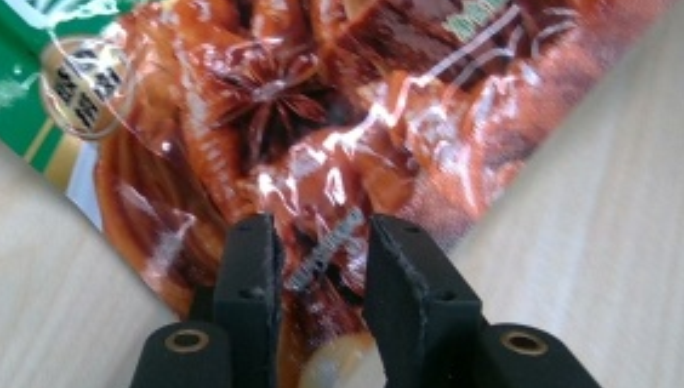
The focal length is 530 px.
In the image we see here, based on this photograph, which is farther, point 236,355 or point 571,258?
point 571,258

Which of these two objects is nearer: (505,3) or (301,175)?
(301,175)

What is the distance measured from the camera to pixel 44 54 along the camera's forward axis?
131 millimetres

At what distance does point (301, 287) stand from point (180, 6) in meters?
0.088

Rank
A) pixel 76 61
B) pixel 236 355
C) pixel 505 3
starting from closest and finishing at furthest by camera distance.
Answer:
pixel 236 355
pixel 76 61
pixel 505 3

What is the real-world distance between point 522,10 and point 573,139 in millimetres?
40

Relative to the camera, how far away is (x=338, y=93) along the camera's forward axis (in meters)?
0.130

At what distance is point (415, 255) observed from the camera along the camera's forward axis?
85mm

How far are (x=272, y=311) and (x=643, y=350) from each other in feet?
0.339

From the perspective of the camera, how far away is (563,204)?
0.496ft

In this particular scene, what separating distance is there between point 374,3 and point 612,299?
10.1 cm

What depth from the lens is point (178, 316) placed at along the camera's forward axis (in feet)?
0.396

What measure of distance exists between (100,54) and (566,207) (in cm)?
13.1

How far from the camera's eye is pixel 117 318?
119mm

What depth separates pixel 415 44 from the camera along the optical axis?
15.2 centimetres

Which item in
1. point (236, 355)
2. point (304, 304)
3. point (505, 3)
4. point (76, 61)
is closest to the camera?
point (236, 355)

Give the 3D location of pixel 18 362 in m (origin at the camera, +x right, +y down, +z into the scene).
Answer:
(-0.075, 0.039, 0.111)

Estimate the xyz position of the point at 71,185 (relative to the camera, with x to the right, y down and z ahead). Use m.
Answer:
(-0.070, -0.002, 0.129)

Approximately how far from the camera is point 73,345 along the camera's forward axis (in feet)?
0.375

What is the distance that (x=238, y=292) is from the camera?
0.239 ft

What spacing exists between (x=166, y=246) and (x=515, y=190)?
0.095 m

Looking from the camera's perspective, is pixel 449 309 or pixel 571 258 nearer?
pixel 449 309

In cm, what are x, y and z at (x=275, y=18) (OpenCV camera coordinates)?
(-1.9, -4.9, 14.8)
